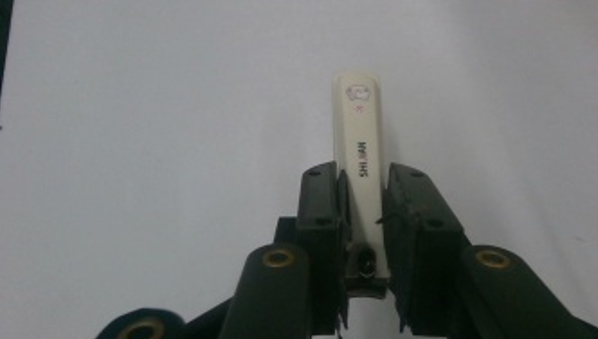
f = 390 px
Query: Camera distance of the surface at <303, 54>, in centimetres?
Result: Its depth is about 19.8 cm.
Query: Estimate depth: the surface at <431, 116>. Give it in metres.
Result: 0.180 m.
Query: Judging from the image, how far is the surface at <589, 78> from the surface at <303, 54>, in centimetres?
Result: Roughly 14.4 cm.
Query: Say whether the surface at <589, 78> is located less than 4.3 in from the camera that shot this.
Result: Nope
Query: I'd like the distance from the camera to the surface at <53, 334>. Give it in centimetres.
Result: Approximately 14.6 cm.
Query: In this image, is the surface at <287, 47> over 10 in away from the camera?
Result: Nope
